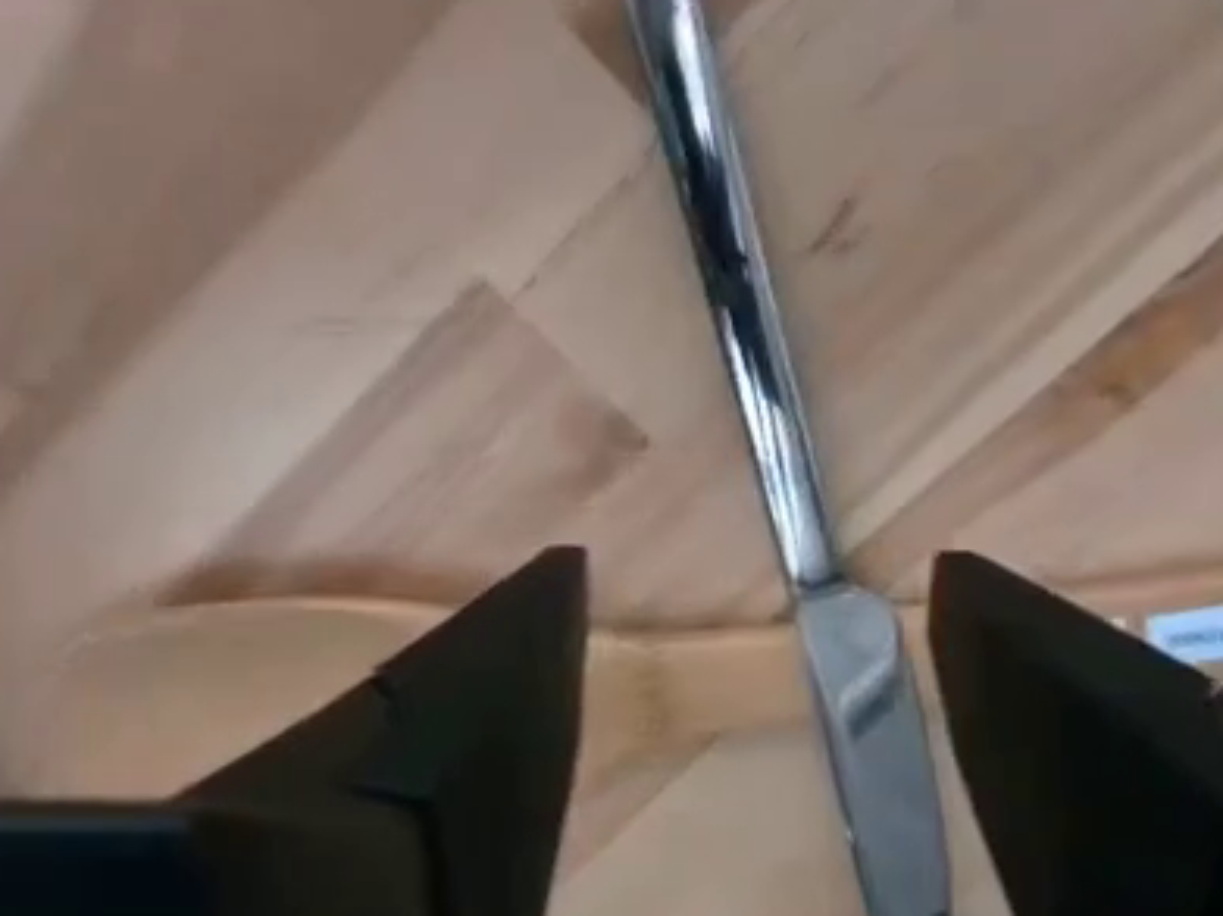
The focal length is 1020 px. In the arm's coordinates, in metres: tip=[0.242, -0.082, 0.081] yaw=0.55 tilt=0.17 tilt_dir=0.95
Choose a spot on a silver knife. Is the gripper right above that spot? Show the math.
Silver knife: at (755, 436)
Where the gripper would land: (643, 399)
Offset right in the image ≈ 0.021 m
Offset up in the image ≈ -0.008 m
Image right, in the arm's axes = (cos(yaw), sin(yaw)) = (cos(0.55), sin(0.55)) = (0.853, 0.523)
Image up, in the arm's axes = (-sin(yaw), cos(yaw)) = (-0.523, 0.853)
Move = offset right × image right + offset up × image up = 0.021 × (0.853, 0.523) + (-0.008) × (-0.523, 0.853) = (0.022, 0.004) m
Goal = tip + move = (0.242, -0.082) + (0.022, 0.004) = (0.264, -0.078) m
Distance to move = √(0.022² + 0.004²) = 0.022 m
Lined up (within 0.02 m)? 0.022 ≥ 0.02, so no
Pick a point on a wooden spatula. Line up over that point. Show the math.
Wooden spatula: at (686, 676)
Where the gripper would land: (643, 399)
Offset right in the image ≈ 0.008 m
Offset up in the image ≈ -0.059 m
Image right, in the arm's axes = (cos(yaw), sin(yaw)) = (cos(0.55), sin(0.55)) = (0.853, 0.523)
Image up, in the arm's axes = (-sin(yaw), cos(yaw)) = (-0.523, 0.853)
Move = offset right × image right + offset up × image up = 0.008 × (0.853, 0.523) + (-0.059) × (-0.523, 0.853) = (0.038, -0.046) m
Goal = tip + move = (0.242, -0.082) + (0.038, -0.046) = (0.280, -0.128) m
Distance to move = √(0.038² + (-0.046)²) = 0.060 m
Lined up to begin with (within 0.02 m)? 0.060 ≥ 0.02, so no
